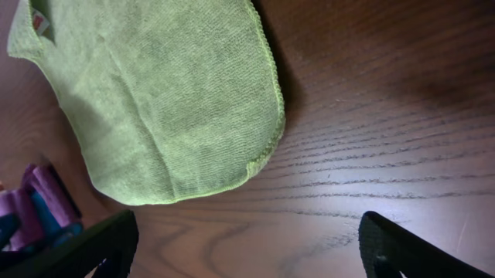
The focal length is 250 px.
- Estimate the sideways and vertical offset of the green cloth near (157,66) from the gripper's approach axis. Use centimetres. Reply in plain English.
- The in-plane displacement from the gripper axis to the green cloth near (157,66) amounts to 7.4 cm to the left and 3.9 cm up.
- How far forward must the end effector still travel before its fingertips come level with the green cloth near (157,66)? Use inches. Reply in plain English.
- Depth-wise, along the approach, the green cloth near (157,66) lies in front of the fingers by 5.5 in.
